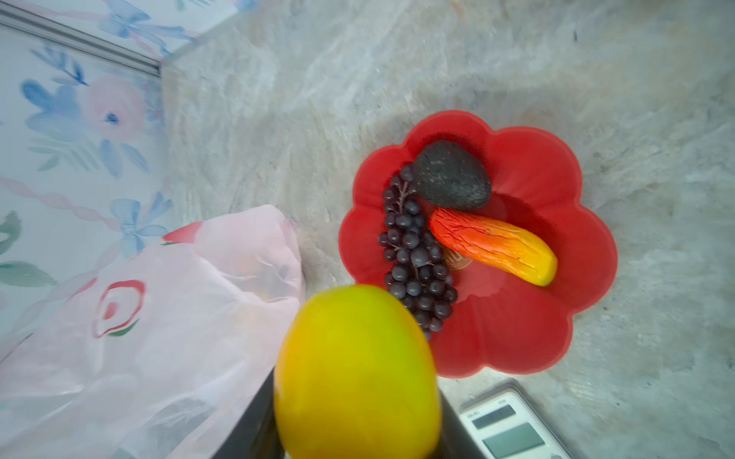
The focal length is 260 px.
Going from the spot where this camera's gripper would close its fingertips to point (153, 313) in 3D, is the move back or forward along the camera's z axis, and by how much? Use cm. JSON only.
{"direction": "forward", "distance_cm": 14.9}

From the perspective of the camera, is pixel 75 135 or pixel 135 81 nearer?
pixel 75 135

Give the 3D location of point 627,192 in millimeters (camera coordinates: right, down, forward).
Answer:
(246, -31, 226)

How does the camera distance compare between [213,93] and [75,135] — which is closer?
[213,93]

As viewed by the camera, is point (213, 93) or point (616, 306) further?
point (213, 93)

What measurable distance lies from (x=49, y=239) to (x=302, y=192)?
57.6 cm

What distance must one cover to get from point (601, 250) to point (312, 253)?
0.346 m

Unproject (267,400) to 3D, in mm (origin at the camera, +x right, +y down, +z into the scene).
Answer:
(-24, 48, 78)

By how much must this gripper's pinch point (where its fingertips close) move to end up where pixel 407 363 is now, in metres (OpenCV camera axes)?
(0.016, -0.019, -0.029)

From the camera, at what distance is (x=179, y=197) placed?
0.647 m

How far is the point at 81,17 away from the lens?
51.1 cm

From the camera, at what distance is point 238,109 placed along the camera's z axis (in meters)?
0.495

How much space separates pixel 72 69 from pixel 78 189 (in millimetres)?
248

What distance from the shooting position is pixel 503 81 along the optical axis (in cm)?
26.6

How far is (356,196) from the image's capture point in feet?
1.033

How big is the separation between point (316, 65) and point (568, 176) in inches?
13.73

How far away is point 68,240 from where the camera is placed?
0.570 metres

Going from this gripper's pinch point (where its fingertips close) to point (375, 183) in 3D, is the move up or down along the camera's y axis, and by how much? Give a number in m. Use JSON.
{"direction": "up", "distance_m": 0.103}

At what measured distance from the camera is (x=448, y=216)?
27.2cm

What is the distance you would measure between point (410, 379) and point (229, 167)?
551mm

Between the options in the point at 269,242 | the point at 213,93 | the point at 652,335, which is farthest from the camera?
the point at 213,93

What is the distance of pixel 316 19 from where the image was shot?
382 millimetres

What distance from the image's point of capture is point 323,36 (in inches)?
14.89

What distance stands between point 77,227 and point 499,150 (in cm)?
82.9

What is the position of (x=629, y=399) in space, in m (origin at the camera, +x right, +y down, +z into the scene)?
(0.261, 0.146, 0.237)

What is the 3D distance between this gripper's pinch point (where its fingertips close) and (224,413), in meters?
0.207

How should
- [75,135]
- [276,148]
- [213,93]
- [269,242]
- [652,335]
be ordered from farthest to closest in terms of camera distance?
[75,135], [213,93], [276,148], [269,242], [652,335]
